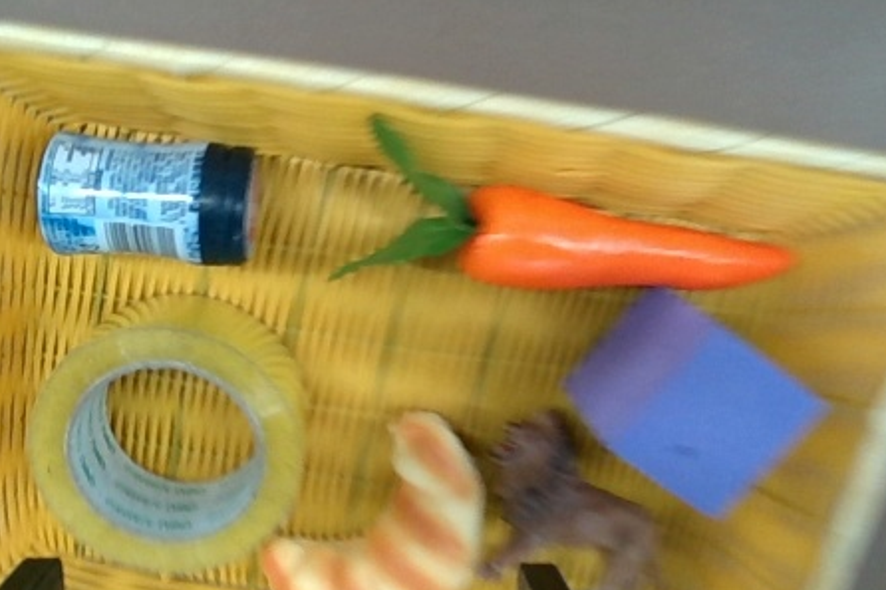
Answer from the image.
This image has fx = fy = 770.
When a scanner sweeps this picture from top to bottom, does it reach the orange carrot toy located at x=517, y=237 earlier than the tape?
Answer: yes
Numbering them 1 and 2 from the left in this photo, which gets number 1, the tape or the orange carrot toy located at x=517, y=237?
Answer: the tape
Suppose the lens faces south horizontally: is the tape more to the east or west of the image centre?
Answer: east
